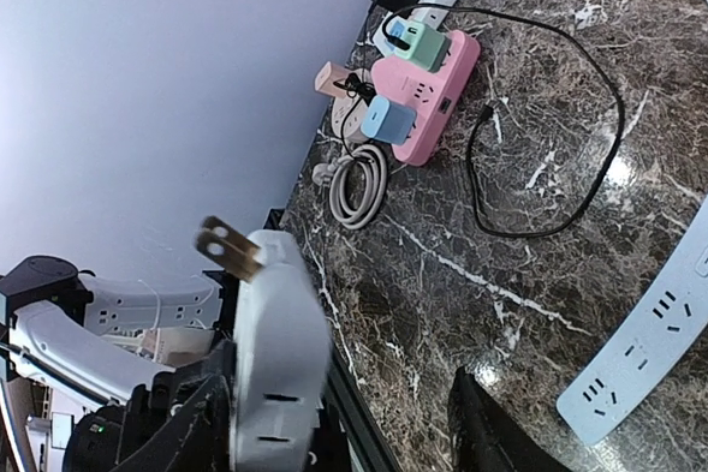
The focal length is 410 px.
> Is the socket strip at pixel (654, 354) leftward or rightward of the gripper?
right
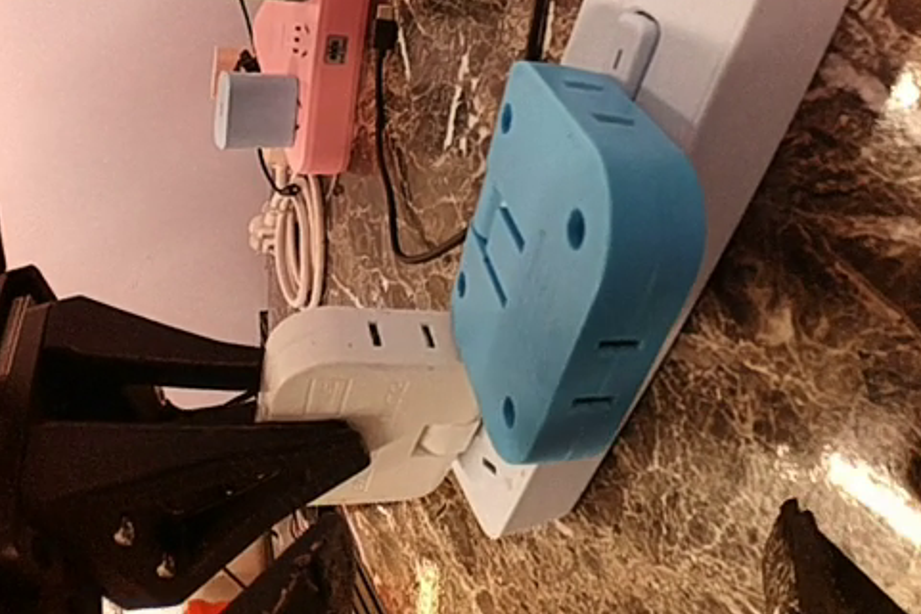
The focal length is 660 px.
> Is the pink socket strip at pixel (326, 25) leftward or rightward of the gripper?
left
